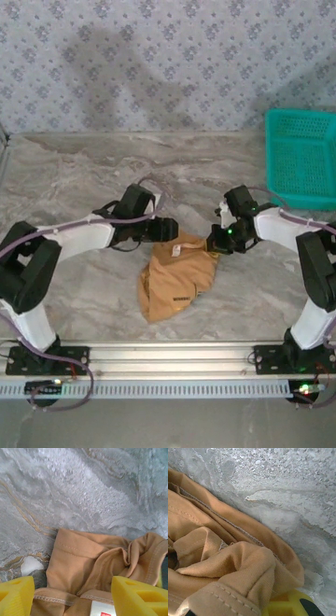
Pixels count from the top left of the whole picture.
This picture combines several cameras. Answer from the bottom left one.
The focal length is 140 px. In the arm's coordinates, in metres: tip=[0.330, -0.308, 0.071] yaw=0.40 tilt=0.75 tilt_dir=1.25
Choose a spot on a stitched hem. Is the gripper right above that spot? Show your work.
Stitched hem: at (58, 600)
Going straight down, the gripper lands at: (49, 573)
Gap right in the picture ~ 0.006 m
Gap up in the picture ~ -0.024 m
Picture right, in the arm's axes = (cos(yaw), sin(yaw)) = (cos(0.40), sin(0.40)) = (0.921, 0.389)
Picture up, in the arm's axes = (-sin(yaw), cos(yaw)) = (-0.389, 0.921)
Move = gap right * picture right + gap up * picture up = 0.006 * (0.921, 0.389) + (-0.024) * (-0.389, 0.921) = (0.015, -0.020) m
New position = tip + move = (0.330, -0.308) + (0.015, -0.020) = (0.345, -0.328) m
Distance to move = sqrt(0.015**2 + (-0.020)**2) = 0.025 m
Lined up (within 0.02 m)? 0.025 >= 0.02, so no
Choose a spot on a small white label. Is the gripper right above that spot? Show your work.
Small white label: at (102, 609)
Going straight down, the gripper lands at: (49, 573)
Gap right in the picture ~ 0.036 m
Gap up in the picture ~ -0.030 m
Picture right, in the arm's axes = (cos(yaw), sin(yaw)) = (cos(0.40), sin(0.40)) = (0.921, 0.389)
Picture up, in the arm's axes = (-sin(yaw), cos(yaw)) = (-0.389, 0.921)
Move = gap right * picture right + gap up * picture up = 0.036 * (0.921, 0.389) + (-0.030) * (-0.389, 0.921) = (0.045, -0.014) m
New position = tip + move = (0.330, -0.308) + (0.045, -0.014) = (0.375, -0.322) m
Distance to move = sqrt(0.045**2 + (-0.014)**2) = 0.047 m
Lined up (within 0.02 m)? 0.047 >= 0.02, so no
